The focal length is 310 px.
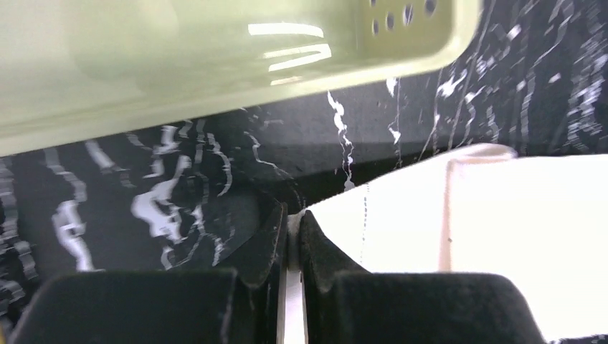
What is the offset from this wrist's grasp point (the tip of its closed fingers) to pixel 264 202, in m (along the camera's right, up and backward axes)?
(-0.020, 0.001, -0.057)

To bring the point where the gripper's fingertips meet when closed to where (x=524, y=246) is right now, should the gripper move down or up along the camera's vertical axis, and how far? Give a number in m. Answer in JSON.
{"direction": "down", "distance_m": 0.025}

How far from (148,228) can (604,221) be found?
285mm

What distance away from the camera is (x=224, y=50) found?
176 millimetres

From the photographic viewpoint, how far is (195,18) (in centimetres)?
16.9

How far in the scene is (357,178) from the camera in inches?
8.36

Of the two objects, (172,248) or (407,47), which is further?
(172,248)

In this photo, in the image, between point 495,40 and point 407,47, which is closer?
point 407,47

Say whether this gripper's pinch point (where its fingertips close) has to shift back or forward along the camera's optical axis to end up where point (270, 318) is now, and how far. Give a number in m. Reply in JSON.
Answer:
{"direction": "back", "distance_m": 0.078}

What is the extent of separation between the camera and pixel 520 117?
0.725 ft

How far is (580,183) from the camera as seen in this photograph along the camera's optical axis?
7.09 inches

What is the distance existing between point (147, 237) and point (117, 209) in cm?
2.5

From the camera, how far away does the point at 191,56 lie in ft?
0.571

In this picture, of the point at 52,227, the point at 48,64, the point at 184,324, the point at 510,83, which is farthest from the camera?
the point at 510,83

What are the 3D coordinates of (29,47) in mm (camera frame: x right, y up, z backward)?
(-141, 67, -160)

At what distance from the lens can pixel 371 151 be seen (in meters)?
0.209

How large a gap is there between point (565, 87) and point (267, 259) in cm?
25.7

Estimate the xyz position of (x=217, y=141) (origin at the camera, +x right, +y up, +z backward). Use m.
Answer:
(-0.049, 0.021, -0.190)

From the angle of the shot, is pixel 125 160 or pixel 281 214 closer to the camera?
pixel 281 214

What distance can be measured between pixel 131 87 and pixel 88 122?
8.2 centimetres

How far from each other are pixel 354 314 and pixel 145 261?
206 millimetres

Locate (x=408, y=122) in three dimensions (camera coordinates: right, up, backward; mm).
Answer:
(74, 35, -207)

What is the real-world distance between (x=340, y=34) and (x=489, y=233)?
14.8 cm

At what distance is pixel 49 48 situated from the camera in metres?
0.162

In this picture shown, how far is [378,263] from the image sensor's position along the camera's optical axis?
0.184 meters

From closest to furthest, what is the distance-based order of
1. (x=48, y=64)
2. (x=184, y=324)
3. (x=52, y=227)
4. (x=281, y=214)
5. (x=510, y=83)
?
(x=184, y=324) → (x=281, y=214) → (x=48, y=64) → (x=52, y=227) → (x=510, y=83)

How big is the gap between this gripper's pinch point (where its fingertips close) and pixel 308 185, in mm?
60
